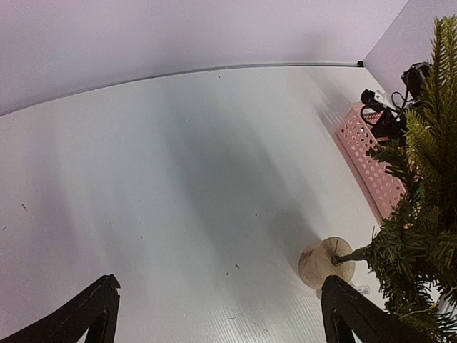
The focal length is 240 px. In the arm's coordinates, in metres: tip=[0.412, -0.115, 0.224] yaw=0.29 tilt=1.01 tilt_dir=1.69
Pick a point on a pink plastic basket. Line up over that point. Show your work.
Pink plastic basket: at (386, 189)
Spot straight below the gripper: (176, 297)
Error right in the picture ≈ 0.372 m
Error up in the picture ≈ 0.165 m
Picture right, in the arm's axes = (cos(yaw), sin(yaw)) = (cos(0.29), sin(0.29)) = (0.958, 0.286)
Picture up, in the arm's axes = (-sin(yaw), cos(yaw)) = (-0.286, 0.958)
Move = error right × picture right + error up × picture up = 0.372 × (0.958, 0.286) + 0.165 × (-0.286, 0.958) = (0.309, 0.264) m
Target = tip + move = (0.412, -0.115) + (0.309, 0.264) = (0.721, 0.149) m
Length of the move = √(0.309² + 0.264²) = 0.406 m
Lined up before the move (within 0.02 m)? 0.406 ≥ 0.02, so no
